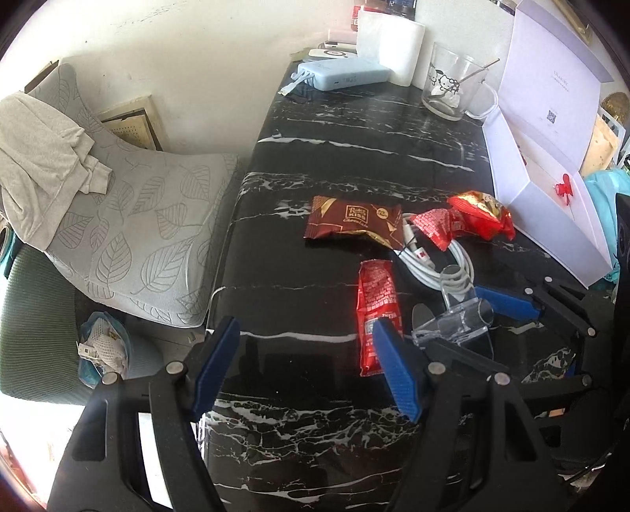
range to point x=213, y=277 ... 0.496 metres
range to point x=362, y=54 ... 0.328 metres
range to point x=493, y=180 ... 0.222 metres
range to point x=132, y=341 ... 0.619 metres
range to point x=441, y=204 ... 0.198 metres
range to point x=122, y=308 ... 0.440 metres
